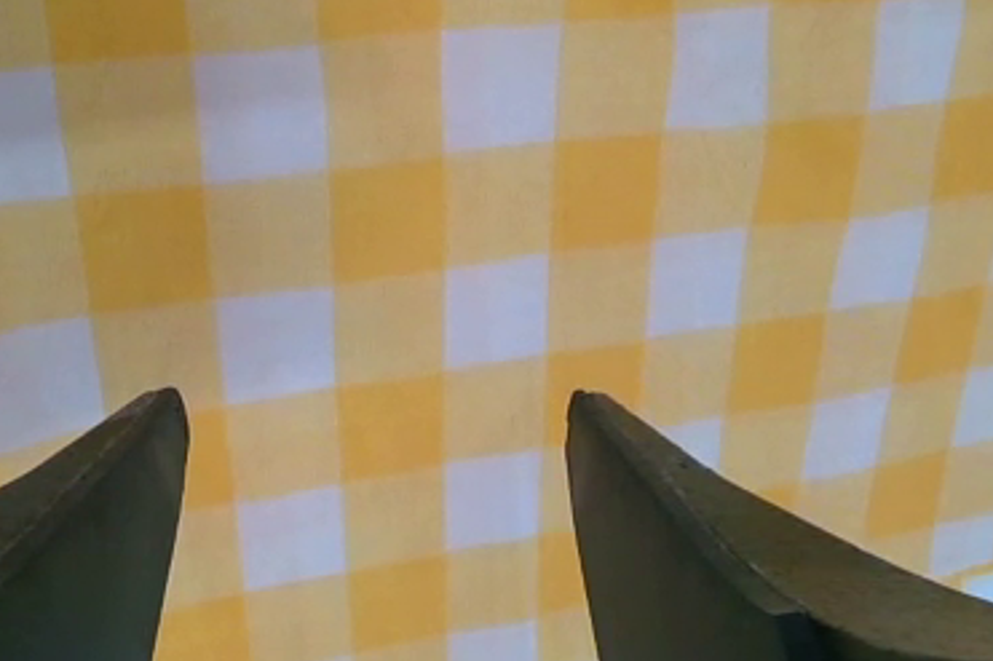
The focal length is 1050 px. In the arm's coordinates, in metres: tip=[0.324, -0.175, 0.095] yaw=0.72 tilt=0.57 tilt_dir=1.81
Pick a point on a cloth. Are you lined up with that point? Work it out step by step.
Cloth: pixel (392, 41)
Going straight down, the gripper lands at: (273, 242)
Offset right in the picture ≈ 0.026 m
Offset up in the picture ≈ 0.040 m
Picture right, in the arm's axes = (cos(yaw), sin(yaw)) = (cos(0.72), sin(0.72)) = (0.752, 0.659)
Picture up, in the arm's axes = (-sin(yaw), cos(yaw)) = (-0.659, 0.752)
Move = offset right · picture right + offset up · picture up = 0.026 · (0.752, 0.659) + 0.040 · (-0.659, 0.752) = (-0.007, 0.047) m
Goal = tip + move = (0.324, -0.175) + (-0.007, 0.047) = (0.317, -0.128) m
Distance to move = √((-0.007)² + 0.047²) = 0.048 m
Lined up (within 0.02 m)? 0.048 ≥ 0.02, so no
